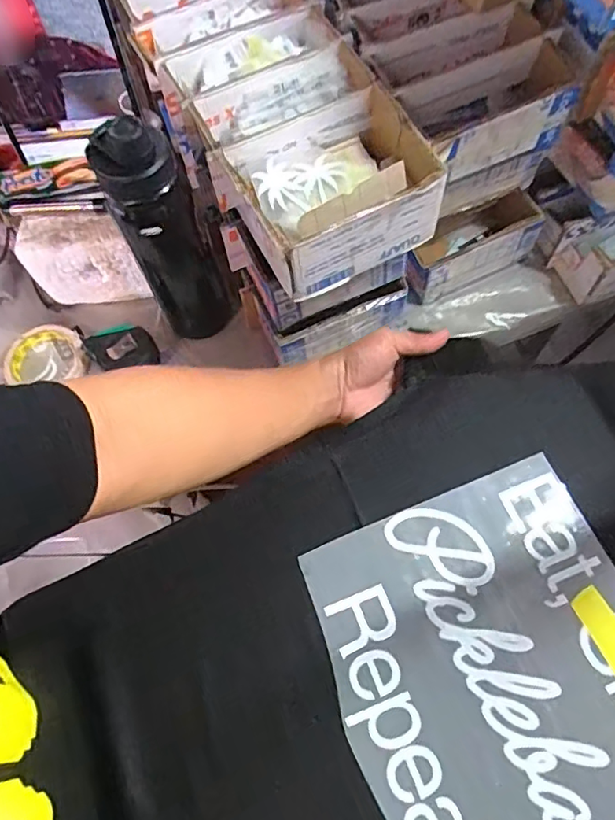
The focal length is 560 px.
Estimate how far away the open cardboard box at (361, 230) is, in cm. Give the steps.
Edges: (249, 231), (430, 148)
True span ≈ 18.1 cm
Span in the image = √((430 - 249)² + (231 - 148)²) = 199 px
Distance from the camera = focal length × true span / span in the image = 560 × 18.1 / 199 = 50.9 cm
